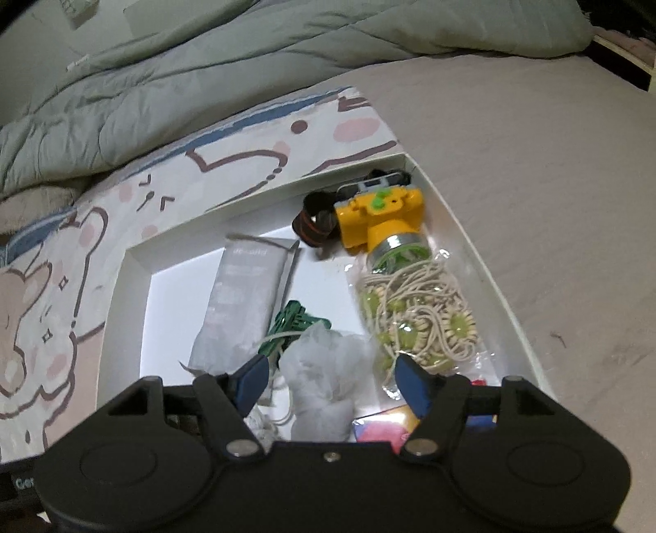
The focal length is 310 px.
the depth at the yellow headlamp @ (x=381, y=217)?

224 millimetres.

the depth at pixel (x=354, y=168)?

268 millimetres.

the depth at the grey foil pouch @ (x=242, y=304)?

240 millimetres.

